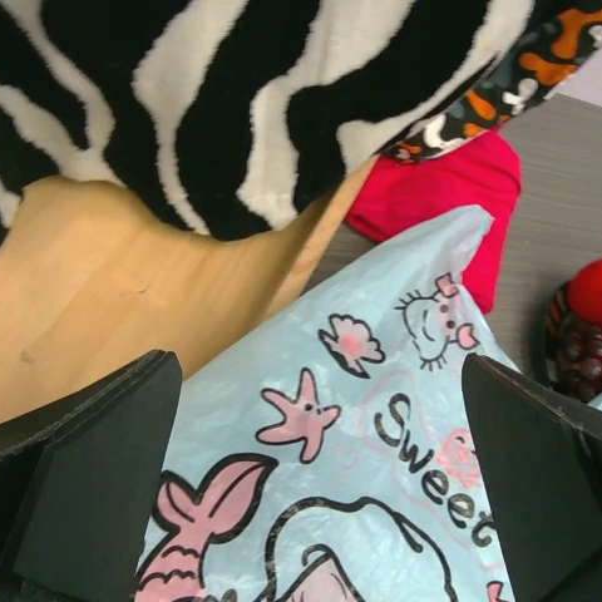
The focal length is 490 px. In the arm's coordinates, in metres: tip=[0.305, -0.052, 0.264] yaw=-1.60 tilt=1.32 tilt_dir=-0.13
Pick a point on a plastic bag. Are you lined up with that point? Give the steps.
Plastic bag: pixel (322, 479)
Spot straight below the gripper: (221, 439)
Gap right in the picture ≈ 0.060 m
Gap up in the picture ≈ -0.019 m
Picture right, in the arm's axes = (cos(yaw), sin(yaw)) = (cos(-1.60), sin(-1.60)) = (-0.029, -1.000)
Picture up, in the arm's axes = (-sin(yaw), cos(yaw)) = (1.000, -0.029)
Move = gap right * picture right + gap up * picture up = 0.060 * (-0.029, -1.000) + (-0.019) * (1.000, -0.029) = (-0.021, -0.059) m
Goal = tip + move = (0.305, -0.052) + (-0.021, -0.059) = (0.284, -0.111) m
Length of the move = sqrt((-0.021)^2 + (-0.059)^2) = 0.063 m
Lined up (within 0.02 m)? 0.063 >= 0.02, so no
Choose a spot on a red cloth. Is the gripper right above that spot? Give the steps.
Red cloth: pixel (400, 197)
Spot straight below the gripper: (221, 439)
Gap right in the picture ≈ 0.172 m
Gap up in the picture ≈ 0.261 m
Picture right, in the arm's axes = (cos(yaw), sin(yaw)) = (cos(-1.60), sin(-1.60)) = (-0.029, -1.000)
Picture up, in the arm's axes = (-sin(yaw), cos(yaw)) = (1.000, -0.029)
Move = gap right * picture right + gap up * picture up = 0.172 * (-0.029, -1.000) + 0.261 * (1.000, -0.029) = (0.256, -0.180) m
Goal = tip + move = (0.305, -0.052) + (0.256, -0.180) = (0.561, -0.232) m
Length of the move = sqrt(0.256^2 + (-0.180)^2) = 0.313 m
Lined up (within 0.02 m)? 0.313 >= 0.02, so no
